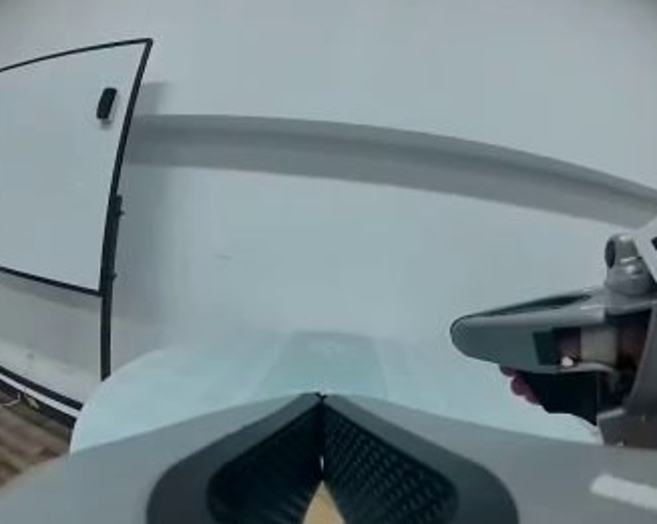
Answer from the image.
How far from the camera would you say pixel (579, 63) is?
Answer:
93.6 centimeters.
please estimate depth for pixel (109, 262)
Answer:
86.3 centimeters.
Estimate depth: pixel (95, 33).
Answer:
99.4 centimeters.
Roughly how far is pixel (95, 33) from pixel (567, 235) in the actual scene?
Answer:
234.3 centimeters.
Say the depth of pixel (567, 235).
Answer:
110.5 centimeters.
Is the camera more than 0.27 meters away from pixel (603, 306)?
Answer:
Nope.
